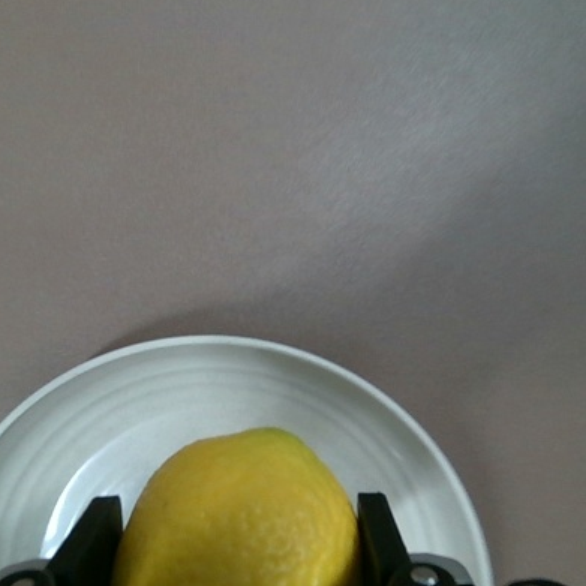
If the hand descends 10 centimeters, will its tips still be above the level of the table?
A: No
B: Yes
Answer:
A: No
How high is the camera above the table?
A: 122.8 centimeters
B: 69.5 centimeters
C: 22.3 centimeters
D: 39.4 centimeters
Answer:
C: 22.3 centimeters
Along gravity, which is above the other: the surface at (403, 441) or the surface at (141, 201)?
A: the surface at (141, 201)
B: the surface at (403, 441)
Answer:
B: the surface at (403, 441)
